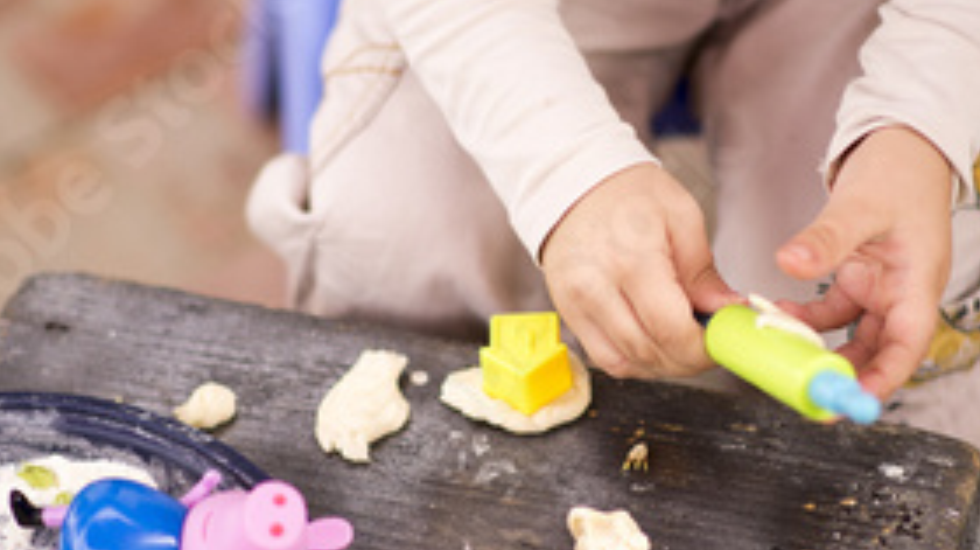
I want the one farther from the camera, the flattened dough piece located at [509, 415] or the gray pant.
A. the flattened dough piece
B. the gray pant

B. the gray pant

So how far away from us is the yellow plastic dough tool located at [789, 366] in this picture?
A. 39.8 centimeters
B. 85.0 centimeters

B. 85.0 centimeters

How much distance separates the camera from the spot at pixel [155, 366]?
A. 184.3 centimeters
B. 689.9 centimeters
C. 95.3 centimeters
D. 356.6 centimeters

C. 95.3 centimeters

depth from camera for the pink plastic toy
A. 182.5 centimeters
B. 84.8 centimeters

B. 84.8 centimeters

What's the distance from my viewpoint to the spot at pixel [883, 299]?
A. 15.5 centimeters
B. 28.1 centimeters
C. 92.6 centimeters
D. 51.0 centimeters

C. 92.6 centimeters

